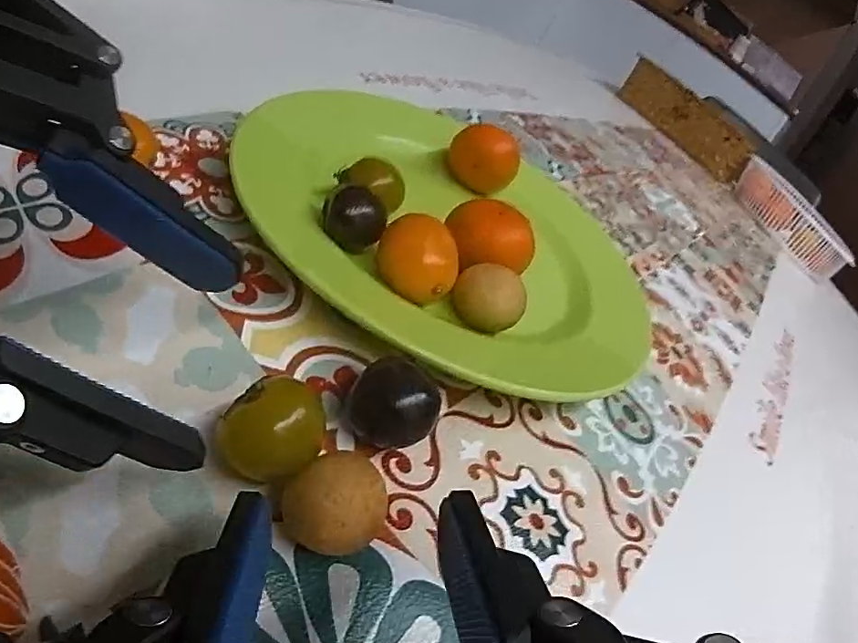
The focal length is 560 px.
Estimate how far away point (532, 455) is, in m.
0.198
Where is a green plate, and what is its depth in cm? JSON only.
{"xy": [582, 337], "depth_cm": 23.8}
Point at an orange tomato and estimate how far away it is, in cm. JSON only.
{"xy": [415, 251], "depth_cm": 20.4}
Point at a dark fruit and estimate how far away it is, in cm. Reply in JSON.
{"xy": [394, 403], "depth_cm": 16.3}
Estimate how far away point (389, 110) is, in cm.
31.4
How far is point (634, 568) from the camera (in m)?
0.180
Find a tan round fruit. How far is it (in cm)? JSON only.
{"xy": [334, 506], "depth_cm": 13.2}
